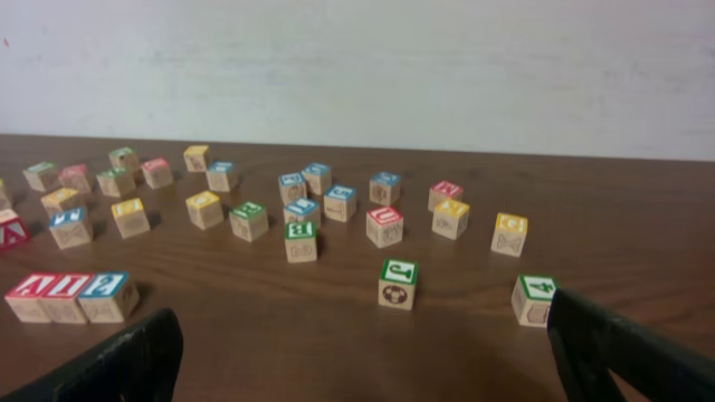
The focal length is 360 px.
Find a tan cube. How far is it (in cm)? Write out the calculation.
Position in the image: (512, 225)
Opposite edges: (506, 253), (513, 216)
Size in the image = √((513 − 506)² + (253 − 216)²) = 38 px
True size ≈ 4.0 cm
Distance from the camera = focal length × true size ÷ size in the image = 360 × 4.0 ÷ 38 = 37.9 cm
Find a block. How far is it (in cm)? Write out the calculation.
Position in the image: (398, 278)
Opposite edges: (394, 307), (400, 260)
Size in the image = √((400 − 394)² + (307 − 260)²) = 47 px
True size ≈ 4.1 cm
Distance from the camera = focal length × true size ÷ size in the image = 360 × 4.1 ÷ 47 = 31.4 cm
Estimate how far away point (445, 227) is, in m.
0.40
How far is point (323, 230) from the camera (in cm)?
41.9
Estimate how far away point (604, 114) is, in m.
0.55
